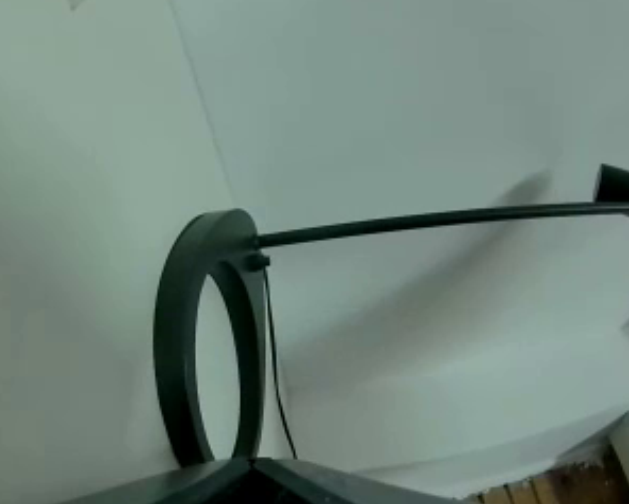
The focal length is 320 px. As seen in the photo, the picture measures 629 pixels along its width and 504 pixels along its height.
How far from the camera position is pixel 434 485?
0.442 meters

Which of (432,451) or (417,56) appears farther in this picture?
(432,451)

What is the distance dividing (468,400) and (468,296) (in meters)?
0.168

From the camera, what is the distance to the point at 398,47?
23.4 centimetres

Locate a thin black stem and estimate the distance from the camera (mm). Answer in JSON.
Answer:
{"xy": [464, 215], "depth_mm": 228}

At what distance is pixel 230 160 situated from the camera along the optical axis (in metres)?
0.262

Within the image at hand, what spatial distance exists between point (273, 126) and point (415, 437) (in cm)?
42.1

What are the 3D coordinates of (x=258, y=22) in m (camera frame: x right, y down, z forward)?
(-0.033, -0.165, 0.206)

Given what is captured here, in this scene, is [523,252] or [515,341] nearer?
[523,252]

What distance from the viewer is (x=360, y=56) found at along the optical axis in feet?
0.766

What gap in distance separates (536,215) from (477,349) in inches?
12.27

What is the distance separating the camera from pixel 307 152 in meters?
0.271

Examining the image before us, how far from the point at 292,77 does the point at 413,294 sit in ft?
0.896

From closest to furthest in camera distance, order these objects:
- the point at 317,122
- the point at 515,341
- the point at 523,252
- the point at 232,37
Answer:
the point at 232,37, the point at 317,122, the point at 523,252, the point at 515,341

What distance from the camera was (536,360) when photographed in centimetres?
48.5

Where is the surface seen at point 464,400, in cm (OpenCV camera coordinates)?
(23.2, 21.3, 44.0)

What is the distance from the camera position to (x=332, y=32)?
0.220m

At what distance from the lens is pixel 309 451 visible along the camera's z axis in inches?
15.20
